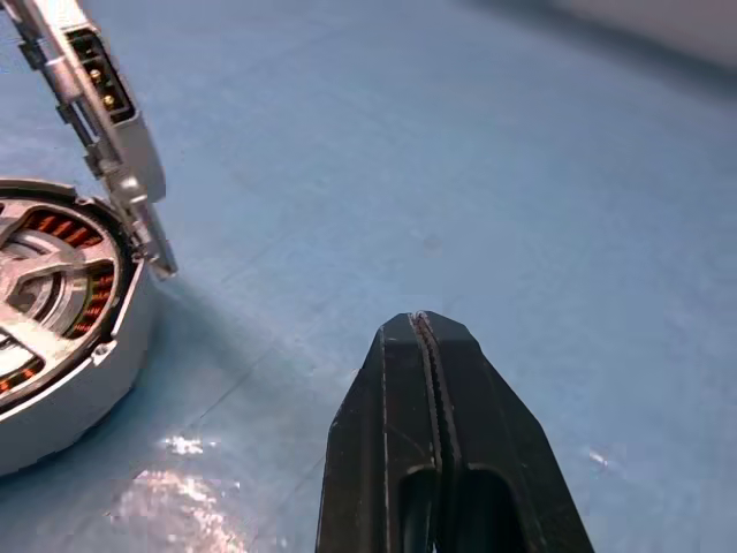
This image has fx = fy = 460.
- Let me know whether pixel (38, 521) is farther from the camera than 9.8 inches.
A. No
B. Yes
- A. No
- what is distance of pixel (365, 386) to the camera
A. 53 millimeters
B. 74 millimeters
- B. 74 millimeters
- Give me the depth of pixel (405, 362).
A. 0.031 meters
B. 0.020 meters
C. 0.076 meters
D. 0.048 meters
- C. 0.076 meters
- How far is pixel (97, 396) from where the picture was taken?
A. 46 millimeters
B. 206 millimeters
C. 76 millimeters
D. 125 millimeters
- D. 125 millimeters
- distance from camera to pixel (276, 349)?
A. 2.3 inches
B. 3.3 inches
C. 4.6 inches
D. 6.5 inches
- D. 6.5 inches
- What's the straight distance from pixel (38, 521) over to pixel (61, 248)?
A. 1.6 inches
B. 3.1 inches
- B. 3.1 inches
